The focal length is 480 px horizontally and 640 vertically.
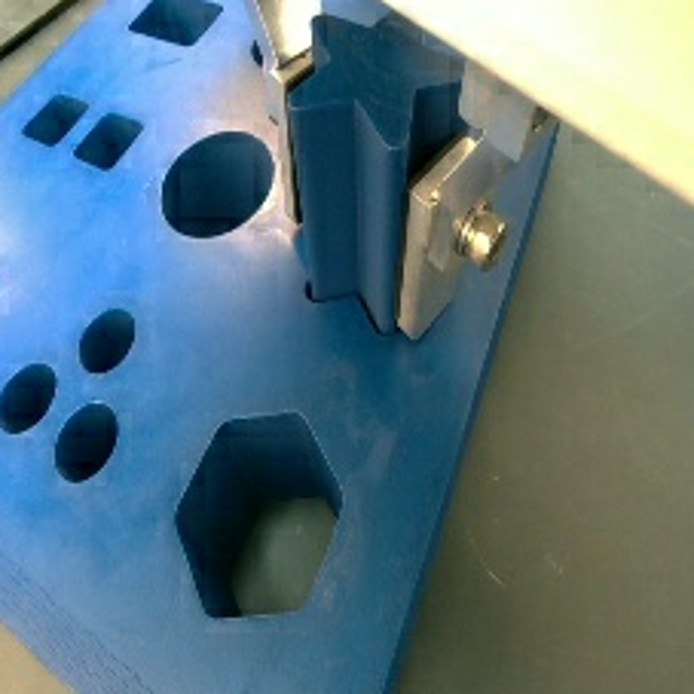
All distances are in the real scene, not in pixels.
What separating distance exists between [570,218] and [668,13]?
6.61 inches

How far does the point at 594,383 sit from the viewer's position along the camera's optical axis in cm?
18.3

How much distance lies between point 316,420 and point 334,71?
6.7 cm

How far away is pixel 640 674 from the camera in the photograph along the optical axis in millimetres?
143

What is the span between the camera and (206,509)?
135 millimetres

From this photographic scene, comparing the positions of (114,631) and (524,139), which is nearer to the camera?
(524,139)

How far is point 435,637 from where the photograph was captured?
0.499 feet

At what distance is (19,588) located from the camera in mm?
118

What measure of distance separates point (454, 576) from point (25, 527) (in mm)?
127

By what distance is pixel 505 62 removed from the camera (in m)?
0.073

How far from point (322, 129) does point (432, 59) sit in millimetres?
29

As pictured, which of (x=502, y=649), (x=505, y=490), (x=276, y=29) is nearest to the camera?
(x=276, y=29)

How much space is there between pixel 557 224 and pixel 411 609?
0.525 ft

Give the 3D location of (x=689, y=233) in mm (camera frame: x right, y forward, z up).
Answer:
(150, 208, 37)

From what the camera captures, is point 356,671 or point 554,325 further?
point 554,325

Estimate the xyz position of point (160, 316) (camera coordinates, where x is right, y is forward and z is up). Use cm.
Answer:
(-5.8, 14.9, 0.7)

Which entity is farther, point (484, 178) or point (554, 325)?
point (554, 325)

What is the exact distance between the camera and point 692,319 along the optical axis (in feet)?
0.624

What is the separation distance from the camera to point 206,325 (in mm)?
146

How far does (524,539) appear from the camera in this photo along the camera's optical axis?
0.162m

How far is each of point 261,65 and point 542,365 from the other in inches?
5.81

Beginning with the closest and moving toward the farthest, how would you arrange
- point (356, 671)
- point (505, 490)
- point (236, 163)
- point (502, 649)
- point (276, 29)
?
point (356, 671) → point (276, 29) → point (502, 649) → point (505, 490) → point (236, 163)

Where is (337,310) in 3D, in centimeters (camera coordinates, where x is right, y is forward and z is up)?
(-0.3, 14.4, 0.8)
